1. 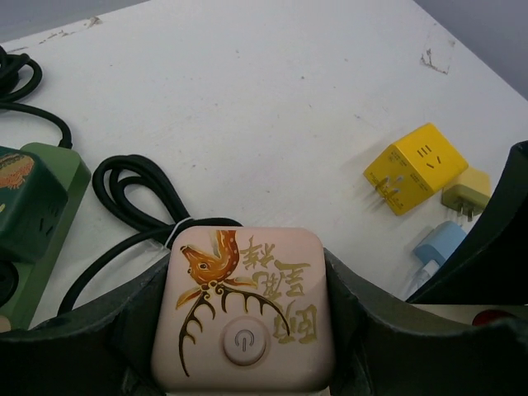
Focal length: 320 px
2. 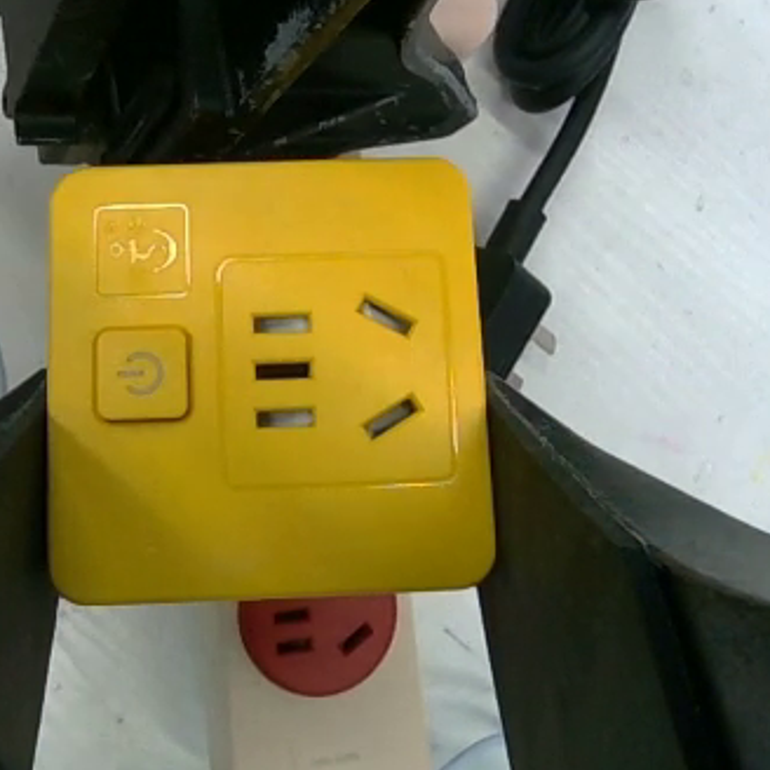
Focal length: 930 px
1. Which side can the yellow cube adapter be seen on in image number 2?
left
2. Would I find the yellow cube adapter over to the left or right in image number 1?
right
